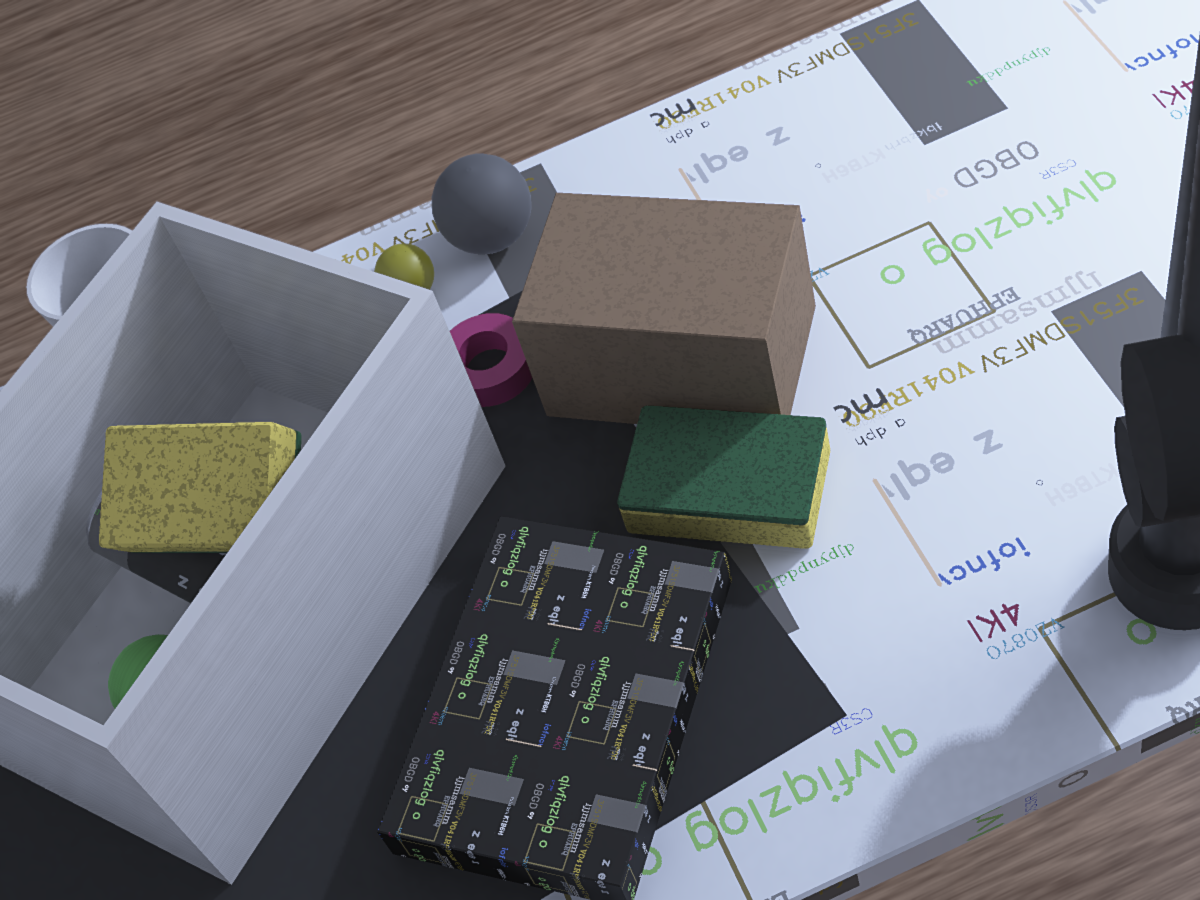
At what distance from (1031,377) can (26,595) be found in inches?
24.02

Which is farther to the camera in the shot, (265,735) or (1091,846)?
(1091,846)

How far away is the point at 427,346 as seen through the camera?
1031mm

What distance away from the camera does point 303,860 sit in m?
1.024

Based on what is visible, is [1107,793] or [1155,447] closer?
[1155,447]

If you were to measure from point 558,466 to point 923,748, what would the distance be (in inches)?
11.48

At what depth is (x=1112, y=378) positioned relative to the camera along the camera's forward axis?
1.103 m

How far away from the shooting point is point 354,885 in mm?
1010

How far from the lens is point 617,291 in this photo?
3.575 ft

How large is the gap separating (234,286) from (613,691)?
34.1 cm

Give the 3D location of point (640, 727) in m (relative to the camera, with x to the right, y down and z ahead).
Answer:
(0.022, 0.148, 0.996)

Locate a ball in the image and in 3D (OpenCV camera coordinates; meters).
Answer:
(406, 265), at (-0.127, -0.121, 1.218)

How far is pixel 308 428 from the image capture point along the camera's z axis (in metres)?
1.198

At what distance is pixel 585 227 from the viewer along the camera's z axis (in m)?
1.124

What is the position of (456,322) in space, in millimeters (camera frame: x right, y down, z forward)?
(-95, -84, 1230)

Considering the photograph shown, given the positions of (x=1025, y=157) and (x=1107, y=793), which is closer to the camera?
(x=1025, y=157)

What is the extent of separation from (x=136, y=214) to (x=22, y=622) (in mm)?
1332

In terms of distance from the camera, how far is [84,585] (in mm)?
1138
